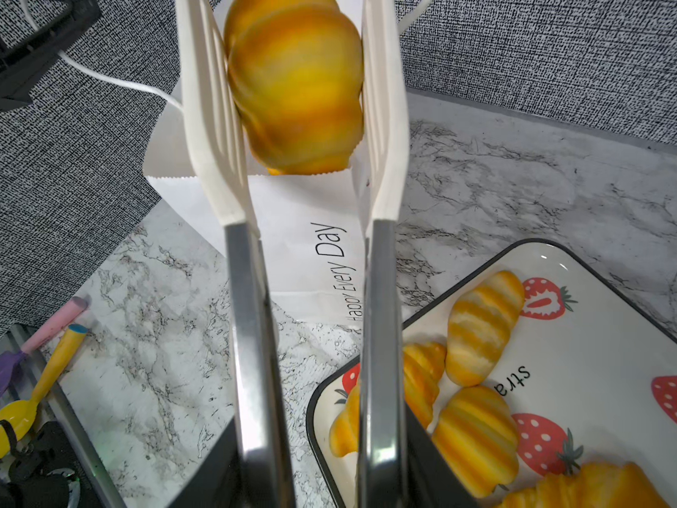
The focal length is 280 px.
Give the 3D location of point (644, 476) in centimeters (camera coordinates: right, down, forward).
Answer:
(24.3, 16.6, 24.4)

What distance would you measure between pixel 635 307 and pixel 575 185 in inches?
6.35

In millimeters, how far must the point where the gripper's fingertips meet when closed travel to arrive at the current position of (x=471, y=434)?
227

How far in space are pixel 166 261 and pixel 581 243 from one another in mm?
600

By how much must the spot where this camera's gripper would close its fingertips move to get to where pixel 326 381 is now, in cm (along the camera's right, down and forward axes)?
(-1.0, 9.0, 23.6)

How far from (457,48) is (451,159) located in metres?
0.180

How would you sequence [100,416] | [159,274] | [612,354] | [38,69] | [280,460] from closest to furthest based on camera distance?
[280,460], [38,69], [612,354], [100,416], [159,274]

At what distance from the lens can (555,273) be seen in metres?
0.342

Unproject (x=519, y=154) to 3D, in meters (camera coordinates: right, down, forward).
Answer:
(0.265, -0.138, 0.425)

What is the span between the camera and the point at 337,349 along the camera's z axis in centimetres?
36.1

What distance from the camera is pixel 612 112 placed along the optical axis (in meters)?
0.416

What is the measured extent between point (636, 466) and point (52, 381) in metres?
0.686

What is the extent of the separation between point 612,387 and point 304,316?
31.9cm

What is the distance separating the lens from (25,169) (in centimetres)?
42.0

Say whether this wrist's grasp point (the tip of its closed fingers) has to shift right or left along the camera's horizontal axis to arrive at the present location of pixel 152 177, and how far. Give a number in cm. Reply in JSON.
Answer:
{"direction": "left", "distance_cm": 9.5}

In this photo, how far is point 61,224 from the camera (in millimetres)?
485

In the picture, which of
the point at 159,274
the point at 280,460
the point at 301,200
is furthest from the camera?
the point at 159,274

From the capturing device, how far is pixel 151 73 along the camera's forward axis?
1.655 ft

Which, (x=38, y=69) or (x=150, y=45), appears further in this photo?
(x=150, y=45)

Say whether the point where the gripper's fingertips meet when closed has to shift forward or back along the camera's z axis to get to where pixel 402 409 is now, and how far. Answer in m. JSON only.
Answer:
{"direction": "back", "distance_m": 0.033}

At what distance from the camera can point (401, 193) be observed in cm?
7.1

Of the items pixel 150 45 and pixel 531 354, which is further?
pixel 150 45

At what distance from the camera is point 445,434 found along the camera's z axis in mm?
274

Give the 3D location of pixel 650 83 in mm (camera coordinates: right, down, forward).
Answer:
(397, -204, 373)

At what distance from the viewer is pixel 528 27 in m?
0.397

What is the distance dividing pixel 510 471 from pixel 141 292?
528 millimetres
